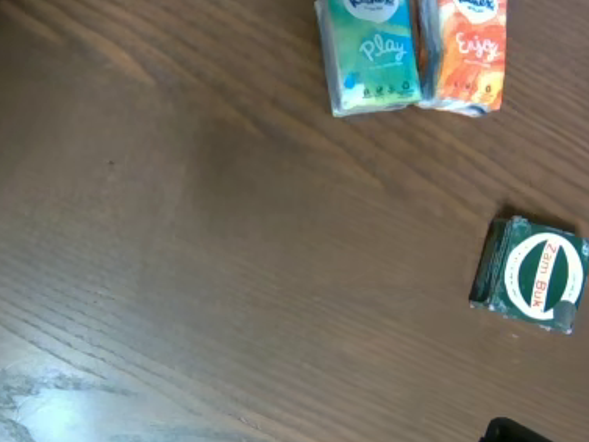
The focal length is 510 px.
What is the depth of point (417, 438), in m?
0.344
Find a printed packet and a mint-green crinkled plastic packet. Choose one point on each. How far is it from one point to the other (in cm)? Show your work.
Printed packet: pixel (463, 11), depth ≈ 30.2 cm
Mint-green crinkled plastic packet: pixel (366, 21), depth ≈ 29.9 cm
Offset across the image ≈ 6.0 cm
Depth offset = 30.2 - 29.9 = 0.3 cm
Straight-line distance = √(offset across the image² + depth offset²) = √(6.0² + 0.3²) = 6.0 cm
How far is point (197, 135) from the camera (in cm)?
32.0
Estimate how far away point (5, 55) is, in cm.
30.6
